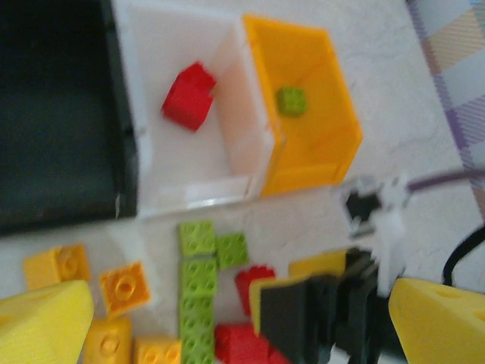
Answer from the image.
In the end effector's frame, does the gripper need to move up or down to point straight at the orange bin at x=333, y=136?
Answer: down
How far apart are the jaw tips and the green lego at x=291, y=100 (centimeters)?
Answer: 31.9
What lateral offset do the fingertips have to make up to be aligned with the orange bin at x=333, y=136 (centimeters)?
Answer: 11.4 to the right
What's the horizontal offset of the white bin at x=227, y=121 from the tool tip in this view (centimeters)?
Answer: 1.1 to the left
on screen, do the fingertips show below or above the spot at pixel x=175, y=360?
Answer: above
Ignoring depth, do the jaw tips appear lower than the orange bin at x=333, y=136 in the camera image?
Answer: yes
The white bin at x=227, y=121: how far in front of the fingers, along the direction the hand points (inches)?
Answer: 10.0
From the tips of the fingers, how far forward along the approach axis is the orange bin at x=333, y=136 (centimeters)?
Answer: 27.5
